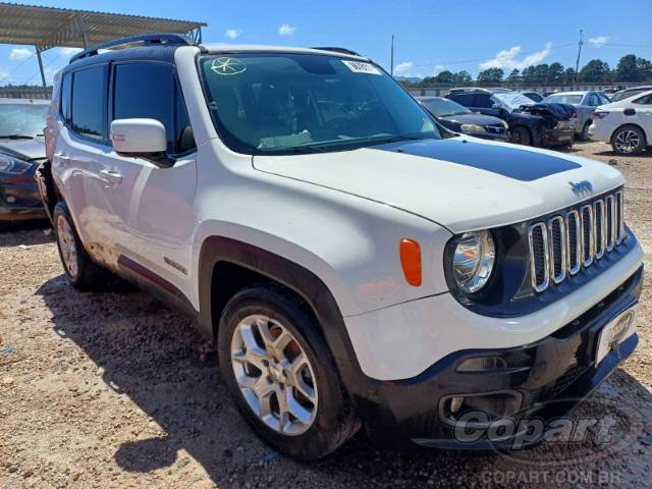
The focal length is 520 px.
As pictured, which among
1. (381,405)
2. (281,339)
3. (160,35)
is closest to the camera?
(381,405)

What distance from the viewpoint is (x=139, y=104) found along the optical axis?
10.4 feet

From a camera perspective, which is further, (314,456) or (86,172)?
(86,172)

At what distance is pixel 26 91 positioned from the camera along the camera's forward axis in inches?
1176

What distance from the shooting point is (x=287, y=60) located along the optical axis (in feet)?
10.2

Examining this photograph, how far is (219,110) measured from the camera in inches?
104

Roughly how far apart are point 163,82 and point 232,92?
0.49 meters

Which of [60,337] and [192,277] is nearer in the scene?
[192,277]

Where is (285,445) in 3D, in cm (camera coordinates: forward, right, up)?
(235, -18, -92)

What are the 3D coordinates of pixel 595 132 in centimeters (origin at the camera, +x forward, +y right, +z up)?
(1320, 689, 285)

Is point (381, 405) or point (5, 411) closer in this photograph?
point (381, 405)

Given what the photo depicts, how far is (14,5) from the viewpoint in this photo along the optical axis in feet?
61.2

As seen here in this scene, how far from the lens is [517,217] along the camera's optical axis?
72.4 inches

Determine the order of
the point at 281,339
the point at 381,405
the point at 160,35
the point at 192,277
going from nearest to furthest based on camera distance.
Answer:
the point at 381,405
the point at 281,339
the point at 192,277
the point at 160,35

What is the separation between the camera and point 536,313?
1.82 metres

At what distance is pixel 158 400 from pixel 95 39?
2685cm

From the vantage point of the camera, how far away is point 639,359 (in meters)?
3.21

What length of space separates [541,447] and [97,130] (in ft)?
11.2

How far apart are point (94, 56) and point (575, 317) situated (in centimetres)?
370

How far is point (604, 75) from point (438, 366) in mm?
89397

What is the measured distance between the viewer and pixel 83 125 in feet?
13.0

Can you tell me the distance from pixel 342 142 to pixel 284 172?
63cm

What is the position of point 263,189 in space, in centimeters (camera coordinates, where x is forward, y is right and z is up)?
(223, -27, 23)
